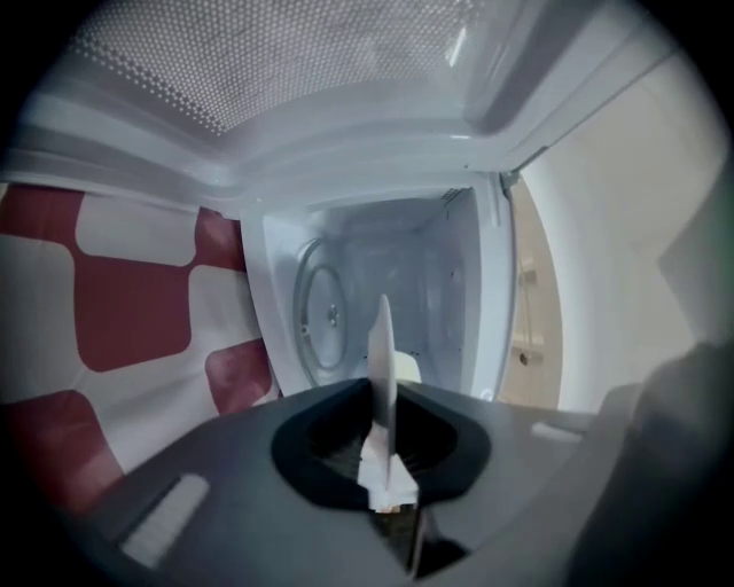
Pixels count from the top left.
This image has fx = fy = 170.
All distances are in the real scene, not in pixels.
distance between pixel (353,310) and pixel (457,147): 0.363 m
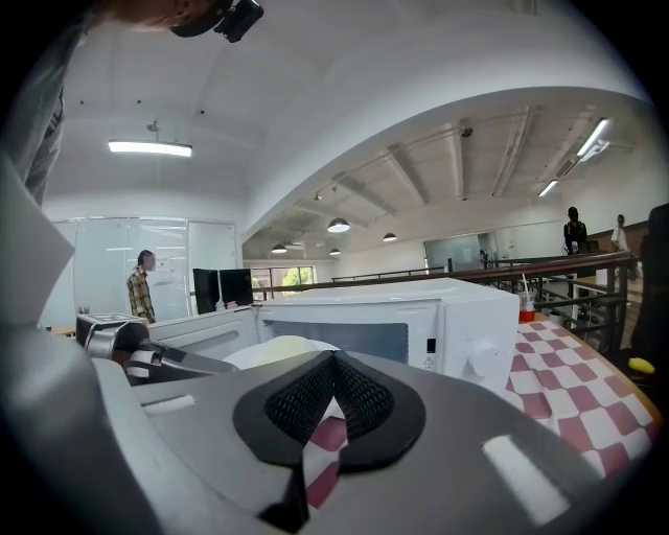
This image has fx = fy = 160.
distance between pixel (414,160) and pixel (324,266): 4.141 m
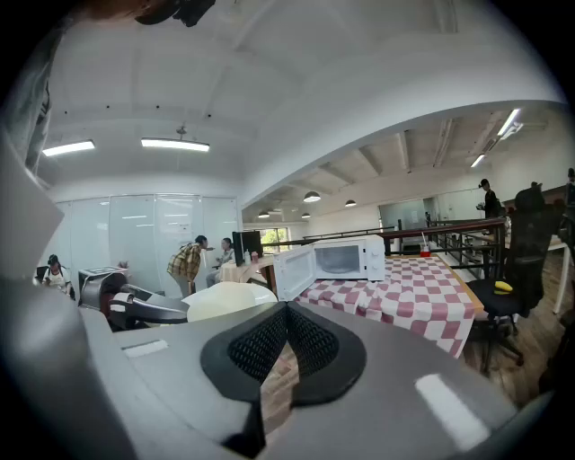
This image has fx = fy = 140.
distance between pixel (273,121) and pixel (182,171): 2.478 m
